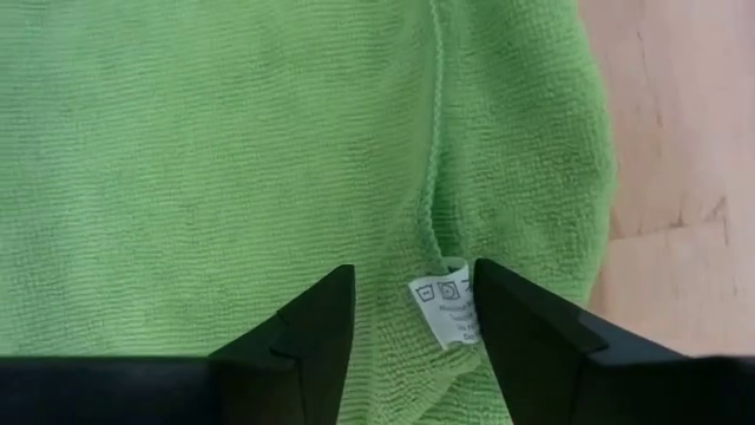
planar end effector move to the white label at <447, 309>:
Right: 1 cm, down: 1 cm.
